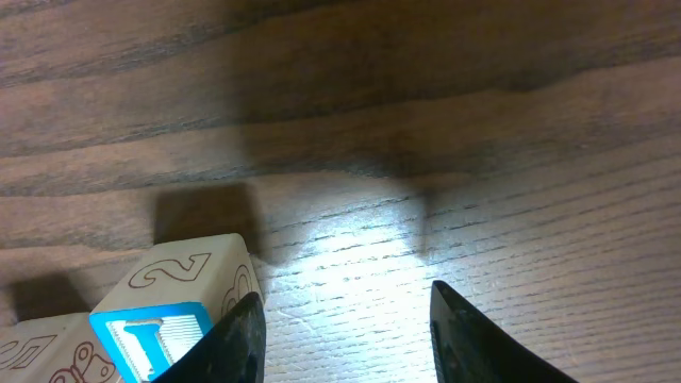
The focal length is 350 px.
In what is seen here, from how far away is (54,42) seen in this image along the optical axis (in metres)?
0.085

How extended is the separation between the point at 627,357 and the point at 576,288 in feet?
0.126

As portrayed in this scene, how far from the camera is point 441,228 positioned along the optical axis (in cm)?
10.2

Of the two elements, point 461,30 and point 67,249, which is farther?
point 67,249

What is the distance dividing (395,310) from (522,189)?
0.055 m

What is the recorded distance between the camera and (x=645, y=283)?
0.107 meters

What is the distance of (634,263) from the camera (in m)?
0.104

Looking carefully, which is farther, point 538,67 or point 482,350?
point 538,67

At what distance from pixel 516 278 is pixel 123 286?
4.46 inches

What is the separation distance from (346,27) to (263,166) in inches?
1.65

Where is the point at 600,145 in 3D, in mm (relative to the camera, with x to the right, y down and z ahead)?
(70, -12, 91)

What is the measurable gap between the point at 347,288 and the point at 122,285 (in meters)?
0.064

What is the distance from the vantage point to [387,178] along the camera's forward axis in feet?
0.316

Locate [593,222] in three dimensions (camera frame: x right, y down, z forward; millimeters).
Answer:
(75, 10, 99)

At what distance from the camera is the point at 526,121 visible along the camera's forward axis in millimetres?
89

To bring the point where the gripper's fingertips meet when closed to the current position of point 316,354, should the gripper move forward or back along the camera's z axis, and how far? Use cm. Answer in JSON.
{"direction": "forward", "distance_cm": 2.9}

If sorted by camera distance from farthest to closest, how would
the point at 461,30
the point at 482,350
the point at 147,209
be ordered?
the point at 147,209 > the point at 461,30 > the point at 482,350

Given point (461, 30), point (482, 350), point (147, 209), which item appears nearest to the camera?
point (482, 350)

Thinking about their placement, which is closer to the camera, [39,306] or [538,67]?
[538,67]

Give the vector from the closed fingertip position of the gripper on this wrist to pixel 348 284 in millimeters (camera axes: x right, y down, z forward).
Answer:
(4, -4, 16)

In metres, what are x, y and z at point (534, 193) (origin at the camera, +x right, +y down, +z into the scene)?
(0.056, 0.001, 0.097)

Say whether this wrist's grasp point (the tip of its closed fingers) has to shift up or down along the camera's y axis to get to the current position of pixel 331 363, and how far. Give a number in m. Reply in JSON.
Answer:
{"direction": "down", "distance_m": 0.028}

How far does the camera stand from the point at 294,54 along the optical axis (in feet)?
0.278

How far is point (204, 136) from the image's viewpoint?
0.094 m

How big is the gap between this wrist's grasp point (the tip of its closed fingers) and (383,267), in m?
0.023

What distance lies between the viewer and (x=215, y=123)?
9.2 centimetres
